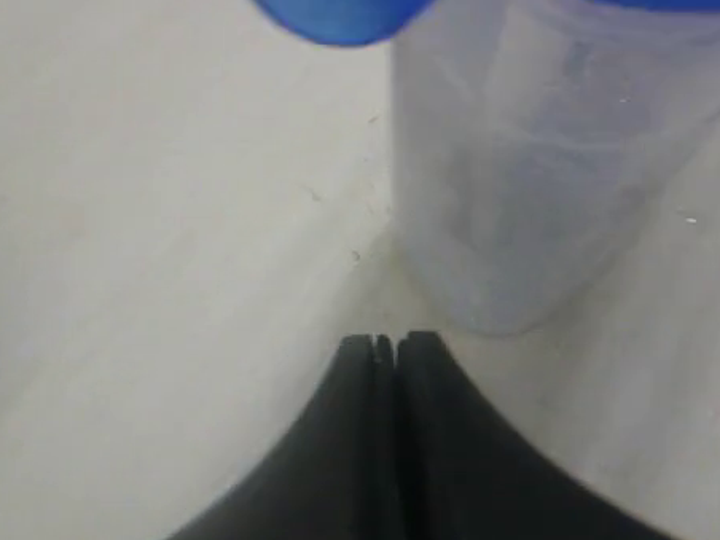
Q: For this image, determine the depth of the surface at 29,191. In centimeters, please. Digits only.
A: 28
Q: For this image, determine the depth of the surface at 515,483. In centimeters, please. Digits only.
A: 7
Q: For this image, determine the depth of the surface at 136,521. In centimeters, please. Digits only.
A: 23
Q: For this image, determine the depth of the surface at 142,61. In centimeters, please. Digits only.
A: 29
